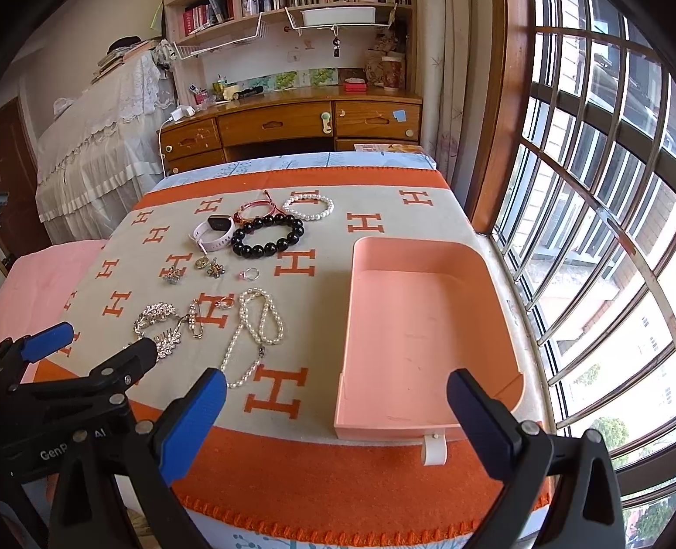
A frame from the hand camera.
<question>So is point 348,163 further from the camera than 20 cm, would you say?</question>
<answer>Yes.</answer>
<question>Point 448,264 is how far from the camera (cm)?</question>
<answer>Roughly 26 cm from the viewpoint.</answer>
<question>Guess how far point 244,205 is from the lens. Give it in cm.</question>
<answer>I'd estimate 40 cm.</answer>
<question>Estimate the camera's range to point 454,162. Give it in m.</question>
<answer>It's about 0.93 m away.</answer>
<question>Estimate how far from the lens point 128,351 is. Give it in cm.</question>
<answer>The camera is 11 cm from point 128,351.</answer>
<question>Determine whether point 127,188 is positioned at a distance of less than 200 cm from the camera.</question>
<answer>Yes.</answer>
